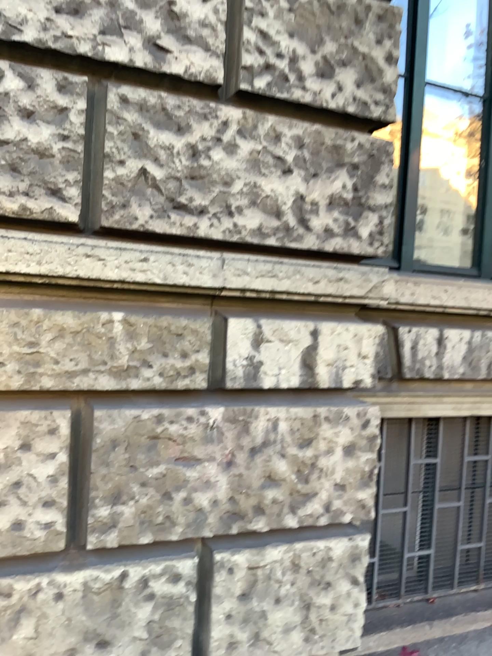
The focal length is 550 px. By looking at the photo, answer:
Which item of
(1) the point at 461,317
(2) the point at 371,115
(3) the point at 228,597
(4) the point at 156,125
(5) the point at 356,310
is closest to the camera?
(4) the point at 156,125

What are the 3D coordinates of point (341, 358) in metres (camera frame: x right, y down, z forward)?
(0.36, 0.14, 2.06)

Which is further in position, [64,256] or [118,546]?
[118,546]

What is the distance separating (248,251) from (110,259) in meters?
0.49

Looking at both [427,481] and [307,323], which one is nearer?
[307,323]

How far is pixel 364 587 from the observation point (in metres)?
2.56

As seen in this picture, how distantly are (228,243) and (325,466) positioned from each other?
0.90m

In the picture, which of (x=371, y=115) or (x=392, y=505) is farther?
(x=392, y=505)

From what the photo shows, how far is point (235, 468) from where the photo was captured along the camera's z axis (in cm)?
192

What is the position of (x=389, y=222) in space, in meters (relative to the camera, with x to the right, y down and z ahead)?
(0.56, -0.38, 2.12)

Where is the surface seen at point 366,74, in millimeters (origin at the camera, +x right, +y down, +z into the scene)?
(453, -919, 2043)

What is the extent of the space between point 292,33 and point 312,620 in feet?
7.04

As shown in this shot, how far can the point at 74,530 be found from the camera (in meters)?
1.71

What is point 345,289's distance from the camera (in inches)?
79.6

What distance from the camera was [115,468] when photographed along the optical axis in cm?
176

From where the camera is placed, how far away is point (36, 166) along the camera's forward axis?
5.32ft

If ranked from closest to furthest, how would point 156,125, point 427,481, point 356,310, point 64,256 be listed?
point 64,256 < point 156,125 < point 356,310 < point 427,481

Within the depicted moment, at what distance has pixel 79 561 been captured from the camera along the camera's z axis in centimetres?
172

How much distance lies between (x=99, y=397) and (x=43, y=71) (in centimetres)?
100

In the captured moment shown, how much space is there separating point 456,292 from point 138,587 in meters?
1.83

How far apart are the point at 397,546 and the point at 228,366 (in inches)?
63.4

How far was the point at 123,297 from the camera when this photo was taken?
70.4 inches

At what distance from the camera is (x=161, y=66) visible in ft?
5.77
